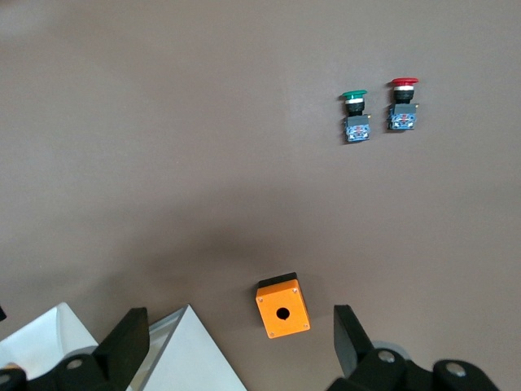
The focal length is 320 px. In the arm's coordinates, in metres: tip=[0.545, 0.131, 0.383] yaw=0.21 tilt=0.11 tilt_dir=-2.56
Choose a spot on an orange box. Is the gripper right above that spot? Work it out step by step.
Orange box: at (281, 305)
Where the gripper would land: (278, 196)
Offset right in the picture ≈ 0.008 m
Offset up in the picture ≈ -0.172 m
Picture right, in the arm's axes = (cos(yaw), sin(yaw)) = (cos(0.21), sin(0.21)) = (0.978, 0.208)
Picture up, in the arm's axes = (-sin(yaw), cos(yaw)) = (-0.208, 0.978)
Move = offset right · picture right + offset up · picture up = 0.008 · (0.978, 0.208) + (-0.172) · (-0.208, 0.978) = (0.044, -0.167) m
Target = tip + move = (0.545, 0.131) + (0.044, -0.167) = (0.589, -0.036) m
Length of the move = √(0.044² + (-0.167)²) = 0.173 m
Lined up (within 0.02 m)? 0.173 ≥ 0.02, so no
